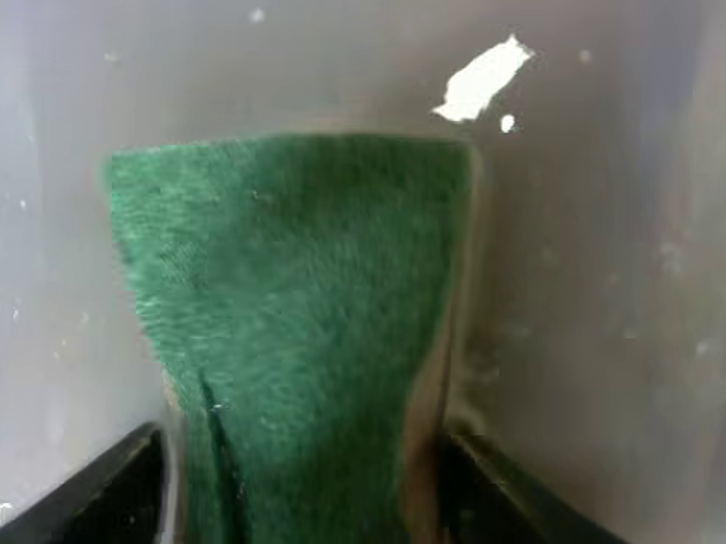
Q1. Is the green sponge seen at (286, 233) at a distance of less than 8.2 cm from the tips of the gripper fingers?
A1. yep

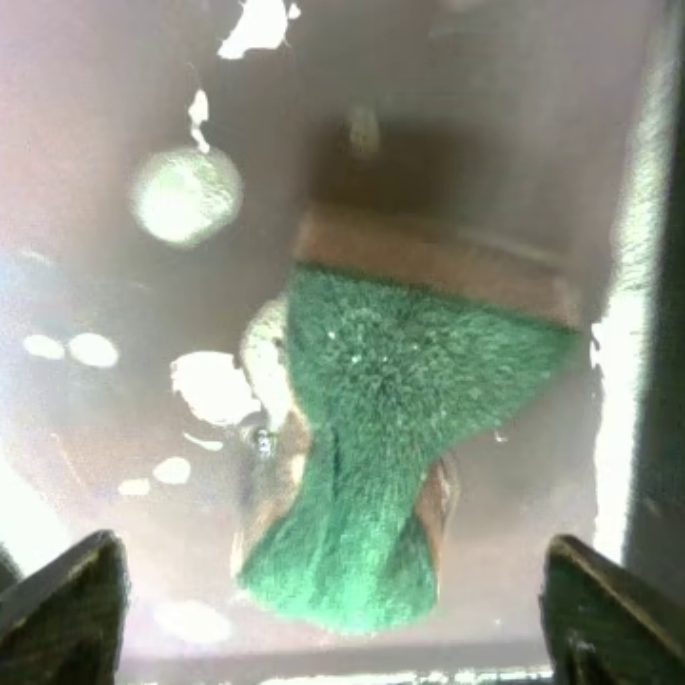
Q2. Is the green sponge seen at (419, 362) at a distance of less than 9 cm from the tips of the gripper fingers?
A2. yep

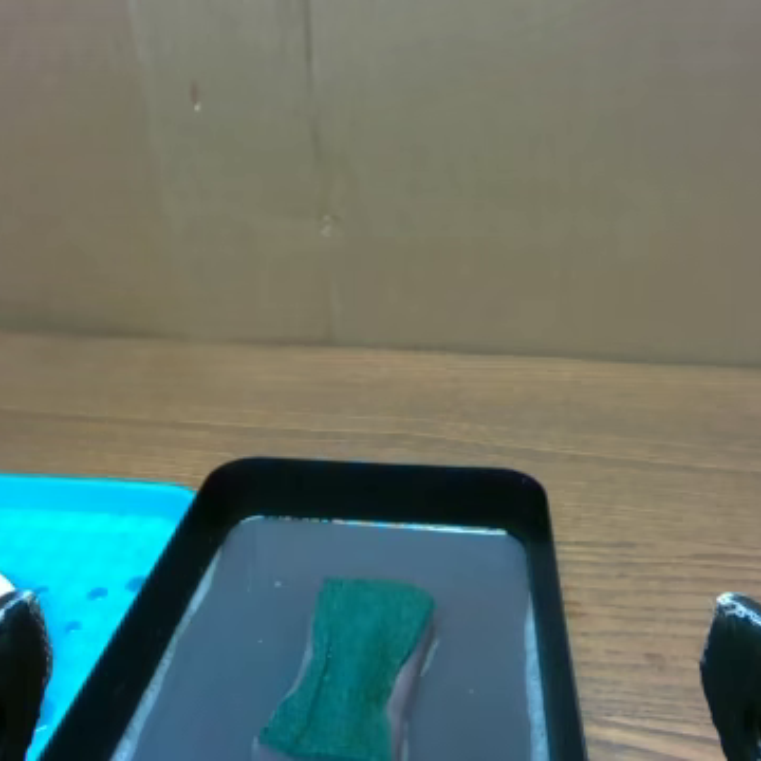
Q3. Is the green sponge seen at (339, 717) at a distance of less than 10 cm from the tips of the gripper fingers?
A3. nope

